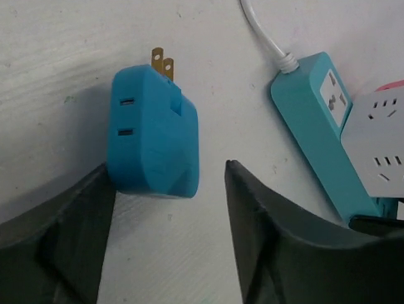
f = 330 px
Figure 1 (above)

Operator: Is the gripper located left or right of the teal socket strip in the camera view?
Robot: left
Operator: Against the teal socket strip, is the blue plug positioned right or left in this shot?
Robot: left
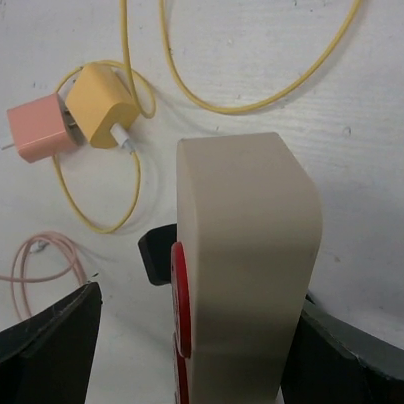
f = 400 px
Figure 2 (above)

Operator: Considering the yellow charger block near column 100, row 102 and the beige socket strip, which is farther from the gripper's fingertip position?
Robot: the yellow charger block
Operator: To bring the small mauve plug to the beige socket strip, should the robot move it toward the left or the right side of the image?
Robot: right
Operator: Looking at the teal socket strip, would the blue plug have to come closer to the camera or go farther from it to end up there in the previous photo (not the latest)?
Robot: farther
